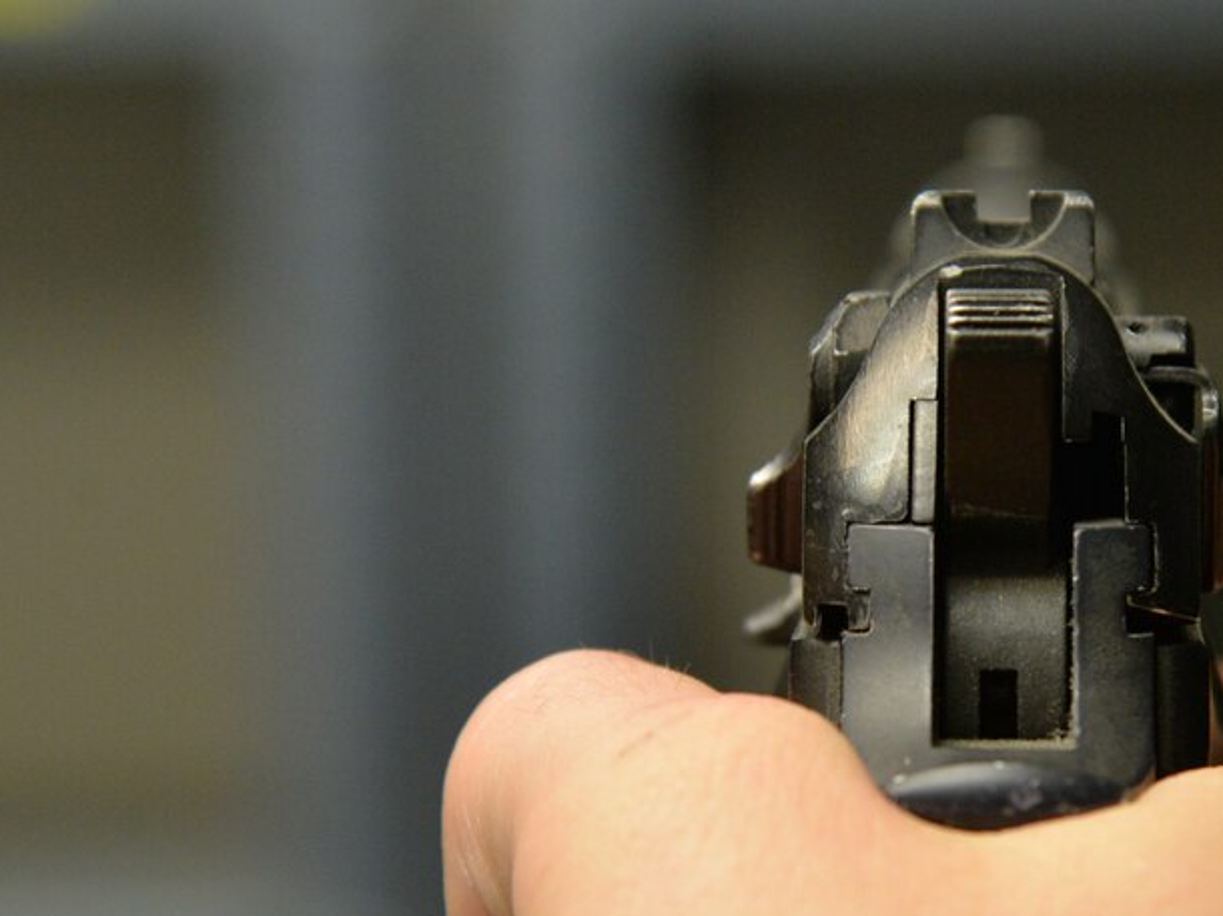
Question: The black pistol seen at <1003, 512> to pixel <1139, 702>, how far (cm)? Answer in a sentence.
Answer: The vector from the black pistol seen at <1003, 512> to pixel <1139, 702> has a length of 1.8 cm.

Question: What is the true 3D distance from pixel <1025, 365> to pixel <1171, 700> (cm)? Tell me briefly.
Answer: From pixel <1025, 365> to pixel <1171, 700> it is 2.8 cm.

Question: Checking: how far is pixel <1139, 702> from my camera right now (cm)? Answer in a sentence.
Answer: By my estimate, pixel <1139, 702> is 22.5 cm from the camera.

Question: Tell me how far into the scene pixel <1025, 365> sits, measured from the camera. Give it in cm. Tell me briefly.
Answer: The camera is separated from pixel <1025, 365> by 22.3 cm.

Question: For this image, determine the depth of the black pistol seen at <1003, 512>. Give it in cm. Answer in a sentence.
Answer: The camera is separated from the black pistol seen at <1003, 512> by 22.8 cm.

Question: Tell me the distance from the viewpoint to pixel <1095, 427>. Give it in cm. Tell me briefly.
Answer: Pixel <1095, 427> is at a depth of 23.0 cm.

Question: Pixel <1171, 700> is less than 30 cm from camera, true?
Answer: yes

